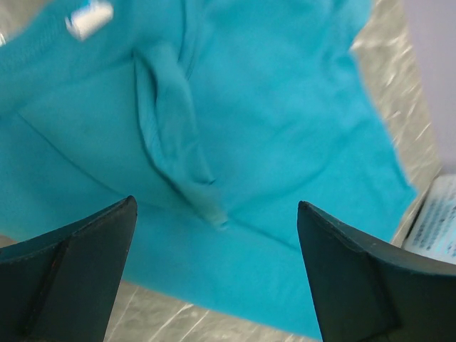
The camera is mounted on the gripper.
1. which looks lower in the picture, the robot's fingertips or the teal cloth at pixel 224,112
the robot's fingertips
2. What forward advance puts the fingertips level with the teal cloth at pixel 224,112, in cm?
11.6
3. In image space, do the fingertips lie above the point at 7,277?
yes
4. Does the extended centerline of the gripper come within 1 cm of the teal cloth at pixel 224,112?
no
